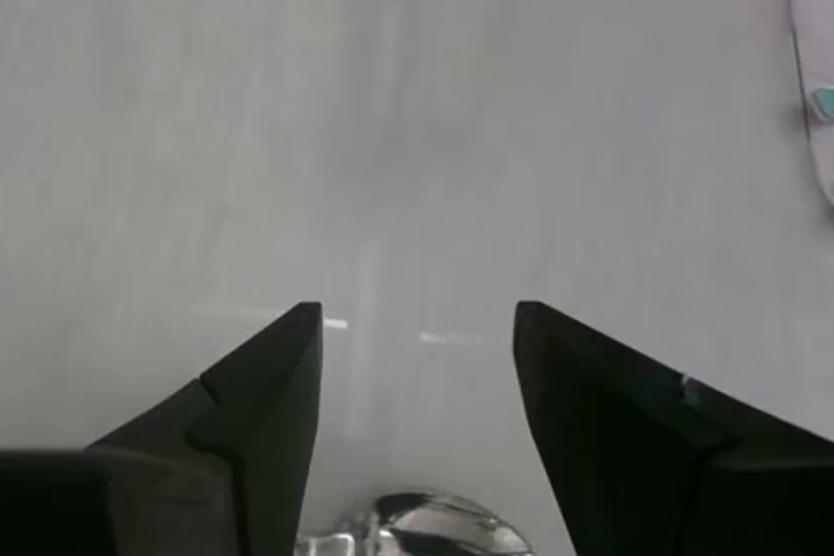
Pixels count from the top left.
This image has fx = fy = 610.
From the tips of the fingers, how far forward along the approach axis is the silver spoon bowl at pixel 412,526 in cm? Leave out the unit.
4.2
image from the wrist: is it up or down to get on the silver spoon bowl at pixel 412,526
down
